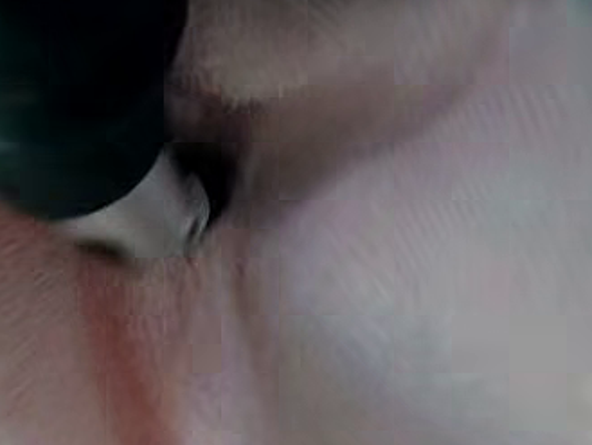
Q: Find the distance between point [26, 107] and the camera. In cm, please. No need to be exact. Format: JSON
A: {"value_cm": 8}
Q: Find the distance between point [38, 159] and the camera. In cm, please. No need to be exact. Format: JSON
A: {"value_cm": 8}
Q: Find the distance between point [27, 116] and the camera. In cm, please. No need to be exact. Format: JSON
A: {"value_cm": 8}
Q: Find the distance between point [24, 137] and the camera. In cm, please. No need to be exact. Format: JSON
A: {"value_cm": 8}
